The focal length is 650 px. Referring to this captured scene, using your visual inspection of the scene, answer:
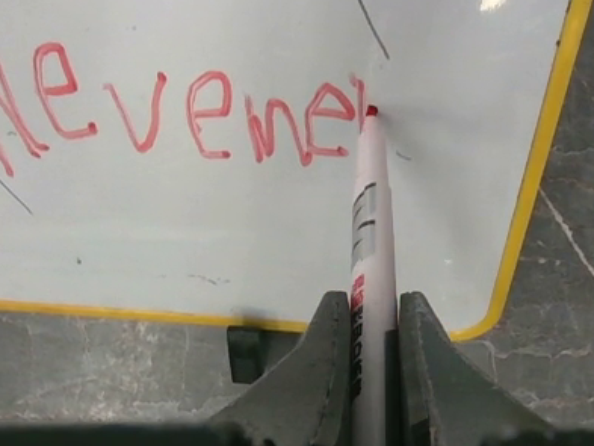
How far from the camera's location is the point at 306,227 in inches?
9.00

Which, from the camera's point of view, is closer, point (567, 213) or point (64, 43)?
point (64, 43)

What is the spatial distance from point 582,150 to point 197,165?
0.573 feet

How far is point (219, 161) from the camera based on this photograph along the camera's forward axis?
0.213 metres

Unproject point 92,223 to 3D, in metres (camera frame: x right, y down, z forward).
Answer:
(-0.071, 0.000, 0.242)

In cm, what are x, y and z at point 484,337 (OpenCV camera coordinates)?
(8.3, 5.1, 28.1)

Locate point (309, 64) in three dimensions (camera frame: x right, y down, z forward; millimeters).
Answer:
(4, -44, 183)

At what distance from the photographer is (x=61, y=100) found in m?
0.206

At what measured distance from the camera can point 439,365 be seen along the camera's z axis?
0.320ft

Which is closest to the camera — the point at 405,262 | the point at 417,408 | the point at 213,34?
the point at 417,408

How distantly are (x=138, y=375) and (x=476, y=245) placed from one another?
0.163m

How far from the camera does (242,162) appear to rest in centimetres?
21.2

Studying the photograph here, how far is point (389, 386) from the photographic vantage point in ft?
0.364

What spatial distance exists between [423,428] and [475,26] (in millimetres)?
122

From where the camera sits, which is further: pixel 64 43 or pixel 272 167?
pixel 272 167

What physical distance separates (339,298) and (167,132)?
9.7cm

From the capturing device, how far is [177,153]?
0.701 feet

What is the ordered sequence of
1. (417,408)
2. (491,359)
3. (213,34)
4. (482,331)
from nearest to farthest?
(417,408), (213,34), (482,331), (491,359)

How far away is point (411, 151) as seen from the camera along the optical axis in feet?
0.651

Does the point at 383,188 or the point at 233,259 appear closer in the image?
the point at 383,188

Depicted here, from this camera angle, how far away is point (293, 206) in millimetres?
223

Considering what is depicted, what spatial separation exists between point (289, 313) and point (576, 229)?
0.438ft

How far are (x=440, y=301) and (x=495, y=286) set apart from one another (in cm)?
2.2
